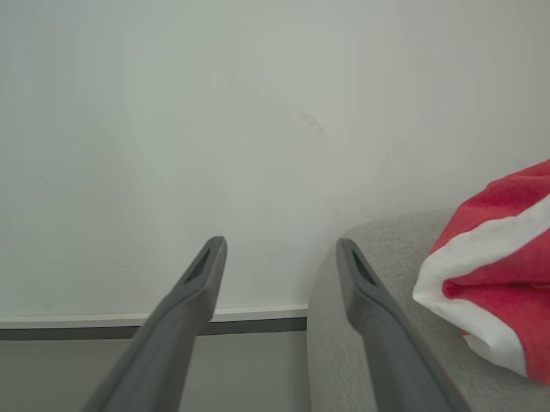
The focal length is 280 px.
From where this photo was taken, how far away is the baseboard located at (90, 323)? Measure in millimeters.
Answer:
561
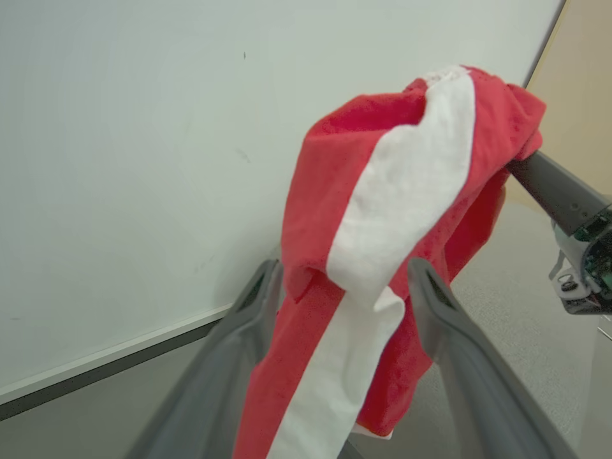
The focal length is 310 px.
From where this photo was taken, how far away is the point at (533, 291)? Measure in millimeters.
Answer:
541
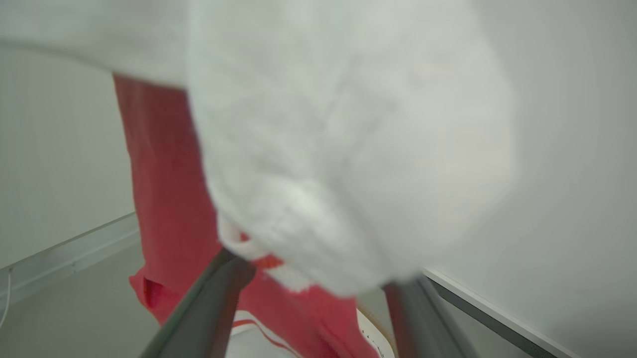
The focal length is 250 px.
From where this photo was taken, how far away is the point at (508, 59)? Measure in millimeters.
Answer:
348
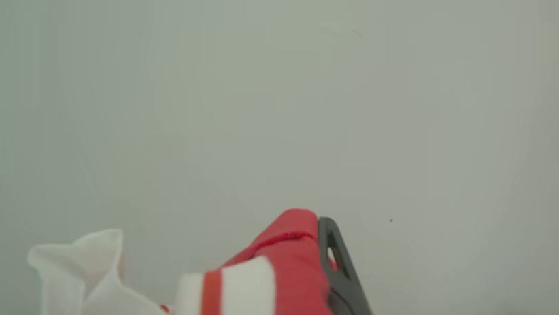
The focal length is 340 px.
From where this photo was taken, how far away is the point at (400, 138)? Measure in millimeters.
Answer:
527
